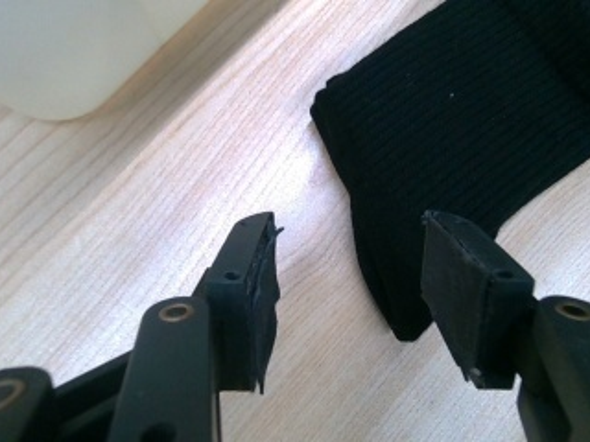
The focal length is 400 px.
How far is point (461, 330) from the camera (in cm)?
8.2
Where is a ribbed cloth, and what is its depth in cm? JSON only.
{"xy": [504, 87], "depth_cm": 15.8}
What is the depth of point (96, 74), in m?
0.141
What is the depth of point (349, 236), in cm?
15.5
